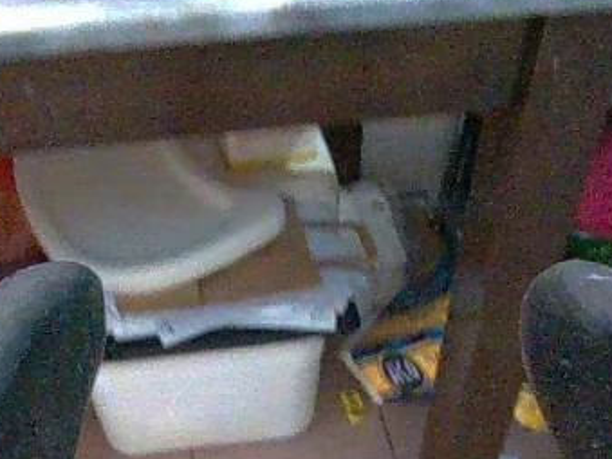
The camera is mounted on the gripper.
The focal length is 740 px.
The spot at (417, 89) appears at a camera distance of 0.50m.
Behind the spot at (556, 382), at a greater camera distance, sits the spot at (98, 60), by 0.34m.
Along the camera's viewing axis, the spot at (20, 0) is 0.42m out.
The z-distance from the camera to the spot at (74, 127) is 0.46m.
